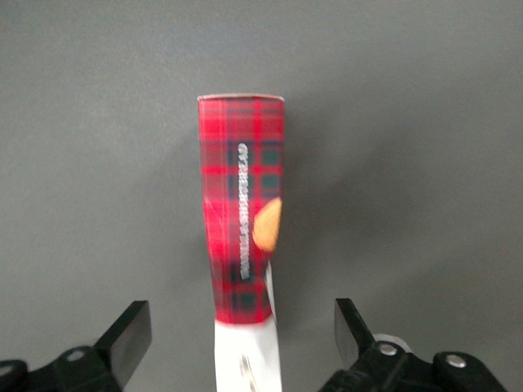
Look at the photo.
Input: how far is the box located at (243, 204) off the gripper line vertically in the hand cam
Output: Just 0.050 metres up.
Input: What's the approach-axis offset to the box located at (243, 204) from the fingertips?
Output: 0.007 metres.
